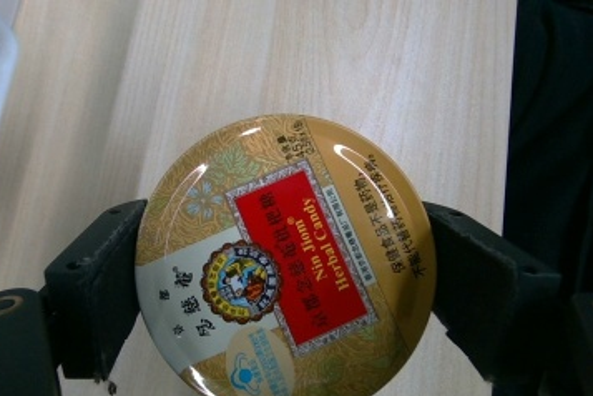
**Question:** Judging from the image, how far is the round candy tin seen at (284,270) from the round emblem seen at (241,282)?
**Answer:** 0.010 m

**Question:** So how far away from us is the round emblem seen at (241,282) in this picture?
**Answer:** 0.078 m

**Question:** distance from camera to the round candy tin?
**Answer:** 0.078 m

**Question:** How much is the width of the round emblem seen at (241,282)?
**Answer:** 0.016 m

